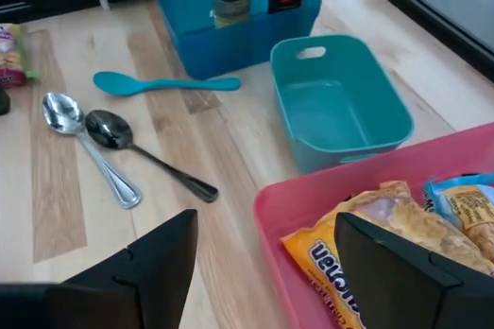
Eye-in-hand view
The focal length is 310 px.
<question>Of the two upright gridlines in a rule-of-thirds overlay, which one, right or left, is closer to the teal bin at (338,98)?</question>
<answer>right</answer>
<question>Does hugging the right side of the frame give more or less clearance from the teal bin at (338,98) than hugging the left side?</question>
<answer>less</answer>
